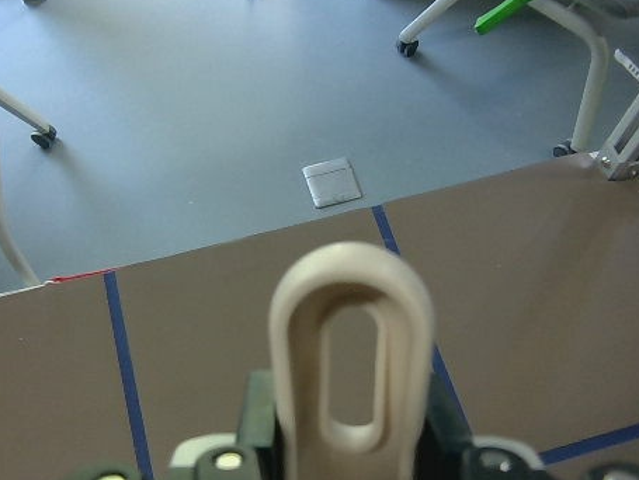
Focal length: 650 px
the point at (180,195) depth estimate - 146.2cm
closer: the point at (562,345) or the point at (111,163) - the point at (562,345)
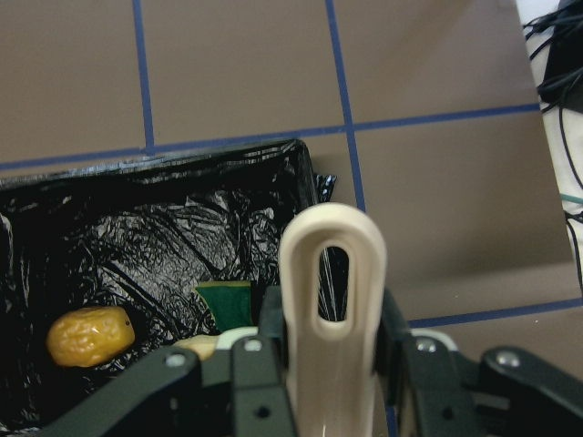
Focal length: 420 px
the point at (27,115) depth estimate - 50.8cm
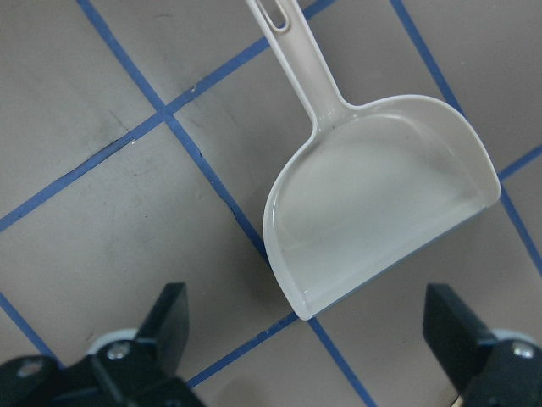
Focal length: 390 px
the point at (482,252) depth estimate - 41.2cm
